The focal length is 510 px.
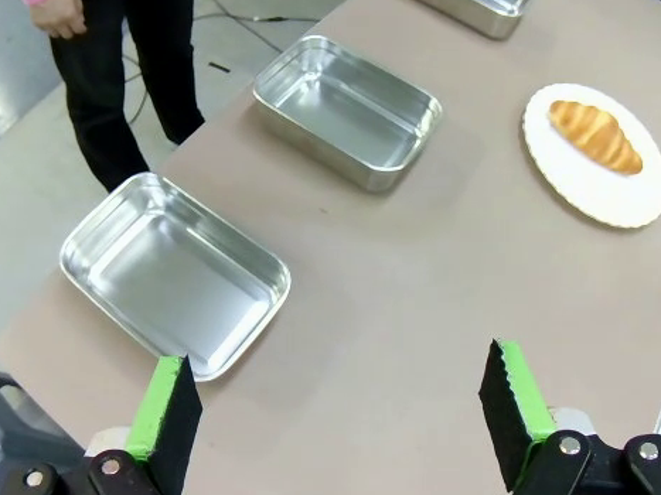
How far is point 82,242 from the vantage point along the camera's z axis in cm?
41.4

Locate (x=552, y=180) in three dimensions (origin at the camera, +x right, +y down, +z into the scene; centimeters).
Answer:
(25.7, -7.5, 55.3)

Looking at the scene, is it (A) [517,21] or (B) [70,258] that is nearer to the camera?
(B) [70,258]

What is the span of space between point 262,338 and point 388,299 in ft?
0.405

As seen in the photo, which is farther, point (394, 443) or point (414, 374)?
point (414, 374)

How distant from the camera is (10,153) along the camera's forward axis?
4.995 ft

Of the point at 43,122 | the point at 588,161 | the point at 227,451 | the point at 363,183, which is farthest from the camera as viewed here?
the point at 43,122

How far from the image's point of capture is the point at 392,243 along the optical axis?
508mm

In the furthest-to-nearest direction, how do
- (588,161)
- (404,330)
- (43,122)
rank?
(43,122), (588,161), (404,330)

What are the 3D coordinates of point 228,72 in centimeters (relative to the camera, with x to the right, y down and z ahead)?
(-36.1, -62.5, 174.1)

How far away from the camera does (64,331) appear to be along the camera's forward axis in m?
0.425

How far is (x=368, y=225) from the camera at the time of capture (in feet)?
1.685

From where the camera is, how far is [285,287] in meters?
0.417

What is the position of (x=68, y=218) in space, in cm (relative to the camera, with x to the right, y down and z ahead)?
(-81.2, -8.5, 145.2)

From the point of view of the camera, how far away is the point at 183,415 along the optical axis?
0.122 meters

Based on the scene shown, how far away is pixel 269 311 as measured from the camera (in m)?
0.413

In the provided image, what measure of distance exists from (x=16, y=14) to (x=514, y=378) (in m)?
2.433

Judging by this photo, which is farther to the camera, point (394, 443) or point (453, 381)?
point (453, 381)

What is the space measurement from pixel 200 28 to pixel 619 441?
75.39 inches

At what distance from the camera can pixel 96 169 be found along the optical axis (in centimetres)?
126.1

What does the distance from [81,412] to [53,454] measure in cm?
70.9

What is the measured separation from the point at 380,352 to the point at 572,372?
0.201 metres

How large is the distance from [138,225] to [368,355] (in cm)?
25.1
